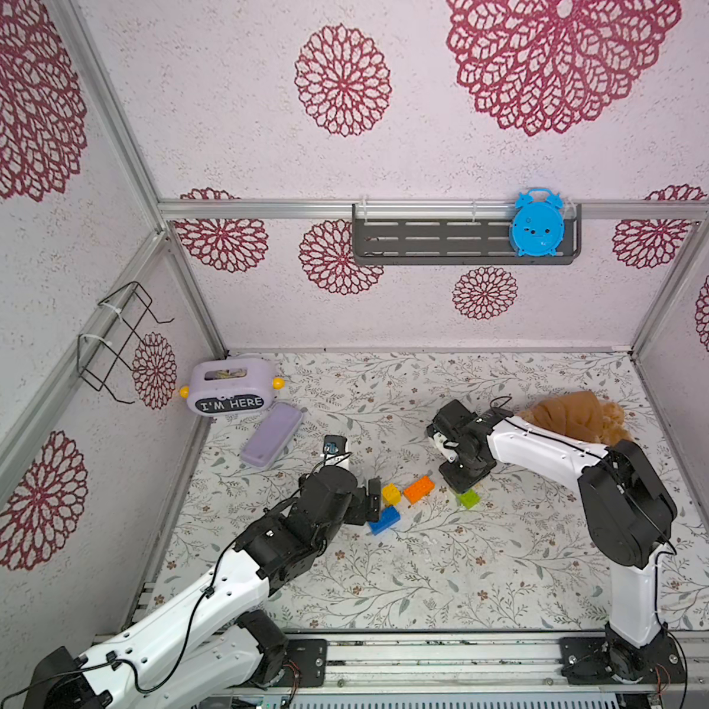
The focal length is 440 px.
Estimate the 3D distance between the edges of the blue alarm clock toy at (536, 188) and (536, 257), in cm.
16.3
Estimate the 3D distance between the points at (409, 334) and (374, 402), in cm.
24.2
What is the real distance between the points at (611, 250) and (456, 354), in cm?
46.2
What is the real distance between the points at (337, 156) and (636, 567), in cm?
87.4
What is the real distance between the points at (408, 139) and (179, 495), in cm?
89.8
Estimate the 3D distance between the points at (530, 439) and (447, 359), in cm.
61.9
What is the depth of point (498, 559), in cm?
87.4
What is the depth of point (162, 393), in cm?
100.3
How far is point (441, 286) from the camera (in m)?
1.135
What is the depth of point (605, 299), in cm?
116.1
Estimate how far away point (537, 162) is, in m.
0.892
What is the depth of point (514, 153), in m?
0.879
